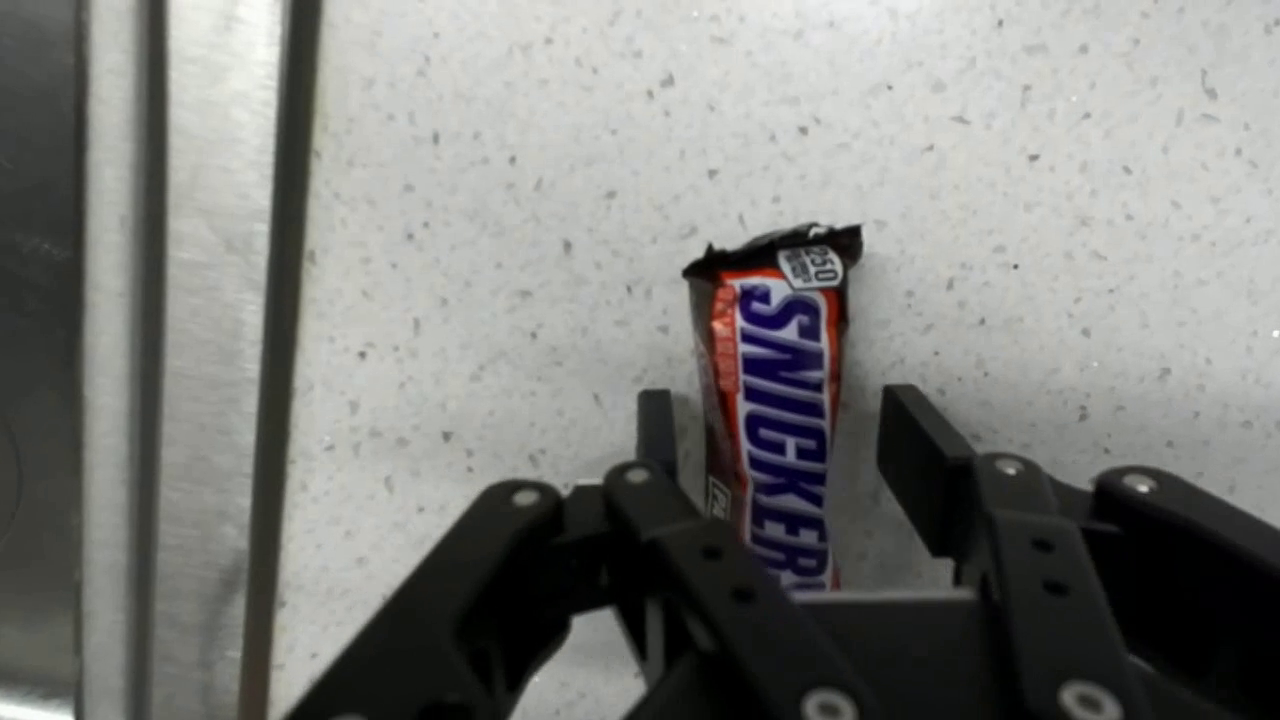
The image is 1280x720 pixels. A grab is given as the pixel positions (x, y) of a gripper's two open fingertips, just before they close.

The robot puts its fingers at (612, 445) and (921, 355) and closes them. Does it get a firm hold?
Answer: Yes

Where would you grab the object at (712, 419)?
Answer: [[652, 406], [879, 381]]

